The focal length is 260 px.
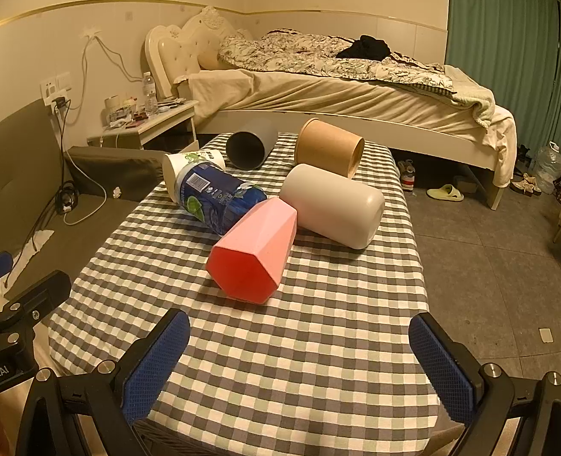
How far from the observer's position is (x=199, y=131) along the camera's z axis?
4.635 feet

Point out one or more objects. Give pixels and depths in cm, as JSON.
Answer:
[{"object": "cream paper cup", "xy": [188, 159], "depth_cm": 34.2}, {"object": "white cup", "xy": [335, 205], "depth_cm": 25.8}, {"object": "dark grey cup", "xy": [249, 147], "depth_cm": 42.8}, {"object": "blue labelled cup", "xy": [215, 196], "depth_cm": 26.6}, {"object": "pink faceted cup", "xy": [258, 248], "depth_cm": 20.5}, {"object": "brown cup", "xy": [329, 152], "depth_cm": 37.2}]

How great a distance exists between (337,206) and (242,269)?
113 mm

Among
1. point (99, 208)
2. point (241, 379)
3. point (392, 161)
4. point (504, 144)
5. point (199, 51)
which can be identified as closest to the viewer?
point (241, 379)

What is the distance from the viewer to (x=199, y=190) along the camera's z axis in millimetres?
282

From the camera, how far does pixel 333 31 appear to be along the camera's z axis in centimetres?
205.1

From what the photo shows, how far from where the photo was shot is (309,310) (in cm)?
22.5

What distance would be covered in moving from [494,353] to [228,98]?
165.1cm

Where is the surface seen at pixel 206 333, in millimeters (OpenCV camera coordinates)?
(-65, 90, 208)

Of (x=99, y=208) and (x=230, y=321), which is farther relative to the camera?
(x=99, y=208)

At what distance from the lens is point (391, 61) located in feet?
4.791

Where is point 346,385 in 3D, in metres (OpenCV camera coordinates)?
(0.048, 0.118, 0.168)

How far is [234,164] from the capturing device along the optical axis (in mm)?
442

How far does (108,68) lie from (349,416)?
1.557m

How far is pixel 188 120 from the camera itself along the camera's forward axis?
4.222 ft

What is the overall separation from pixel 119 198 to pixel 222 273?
79.3 cm

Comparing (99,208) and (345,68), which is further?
(345,68)

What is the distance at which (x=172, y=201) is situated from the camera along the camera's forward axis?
37.1 centimetres
